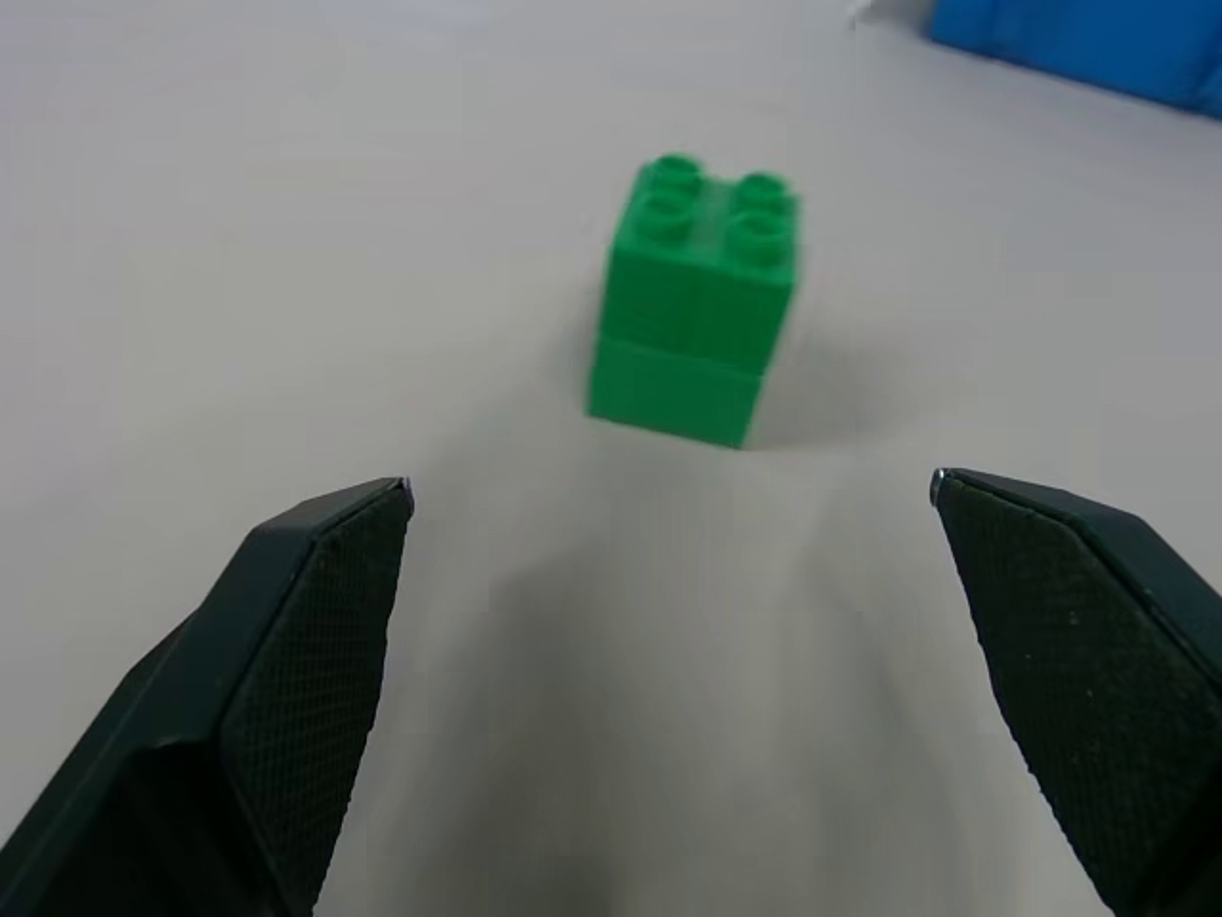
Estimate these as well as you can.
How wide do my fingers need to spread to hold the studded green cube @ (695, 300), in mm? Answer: Roughly 31 millimeters.
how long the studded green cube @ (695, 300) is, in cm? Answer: I'd guess 5.0 centimeters.
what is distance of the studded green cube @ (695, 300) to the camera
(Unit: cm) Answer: Maybe 13.0 centimeters.
